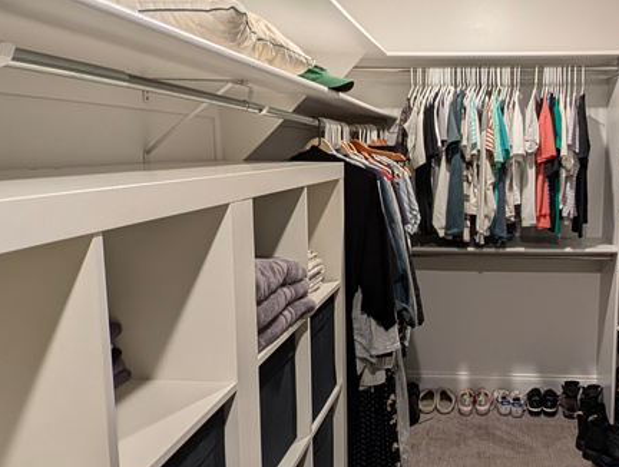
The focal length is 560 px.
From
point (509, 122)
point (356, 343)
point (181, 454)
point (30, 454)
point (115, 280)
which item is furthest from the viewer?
point (509, 122)

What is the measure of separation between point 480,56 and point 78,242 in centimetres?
245

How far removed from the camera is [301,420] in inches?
62.1

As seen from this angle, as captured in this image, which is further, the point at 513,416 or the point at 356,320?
the point at 513,416

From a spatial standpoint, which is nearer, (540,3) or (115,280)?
(115,280)

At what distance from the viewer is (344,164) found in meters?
1.82

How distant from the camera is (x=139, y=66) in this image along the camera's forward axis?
1.28 m

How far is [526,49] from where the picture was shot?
2.90 m

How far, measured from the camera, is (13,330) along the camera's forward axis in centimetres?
82

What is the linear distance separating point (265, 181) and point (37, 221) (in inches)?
23.7

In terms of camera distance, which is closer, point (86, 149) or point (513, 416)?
point (86, 149)

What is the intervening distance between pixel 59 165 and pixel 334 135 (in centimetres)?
157

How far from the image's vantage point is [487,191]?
2786 millimetres

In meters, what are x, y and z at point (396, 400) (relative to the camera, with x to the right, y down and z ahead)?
(0.38, 0.68, 2.27)

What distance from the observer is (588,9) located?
2.75 meters

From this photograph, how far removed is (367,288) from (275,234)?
1.79ft

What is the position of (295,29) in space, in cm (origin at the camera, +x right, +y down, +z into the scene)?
(-1, -78, 218)

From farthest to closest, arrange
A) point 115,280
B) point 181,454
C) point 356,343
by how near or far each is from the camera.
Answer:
point 356,343 → point 115,280 → point 181,454

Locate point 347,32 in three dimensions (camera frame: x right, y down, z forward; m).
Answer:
(0.18, -0.80, 2.21)

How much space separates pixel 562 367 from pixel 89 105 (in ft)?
9.57

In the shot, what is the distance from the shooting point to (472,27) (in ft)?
9.77

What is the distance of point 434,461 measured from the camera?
2.70 m

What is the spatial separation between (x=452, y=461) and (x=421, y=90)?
1966mm
